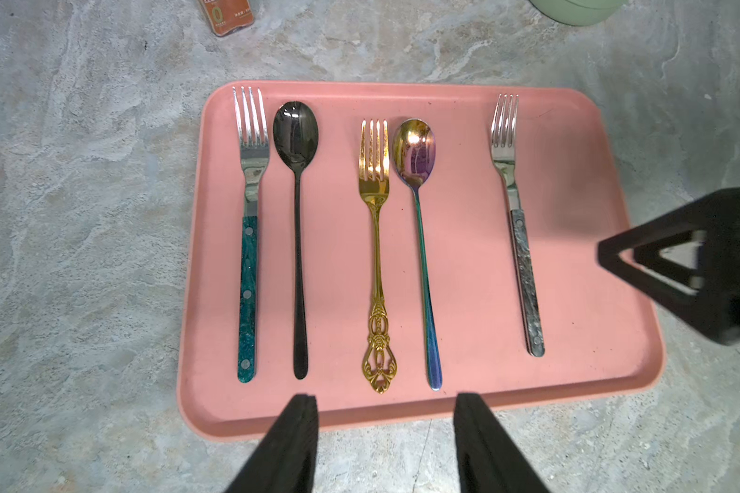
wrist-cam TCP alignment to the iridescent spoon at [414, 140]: 0.02 meters right and 0.03 meters up
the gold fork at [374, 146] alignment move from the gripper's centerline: 0.01 meters left and 0.02 meters up
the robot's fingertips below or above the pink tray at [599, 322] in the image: below
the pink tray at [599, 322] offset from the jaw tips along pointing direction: 0.15 meters
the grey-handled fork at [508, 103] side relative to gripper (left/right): right
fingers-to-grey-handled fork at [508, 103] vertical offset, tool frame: 0.05 meters up
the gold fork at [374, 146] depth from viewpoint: 0.29 meters
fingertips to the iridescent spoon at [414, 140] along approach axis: 0.21 meters
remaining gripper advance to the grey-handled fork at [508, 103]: 0.28 meters
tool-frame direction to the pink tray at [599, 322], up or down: down
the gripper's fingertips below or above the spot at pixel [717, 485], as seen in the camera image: above
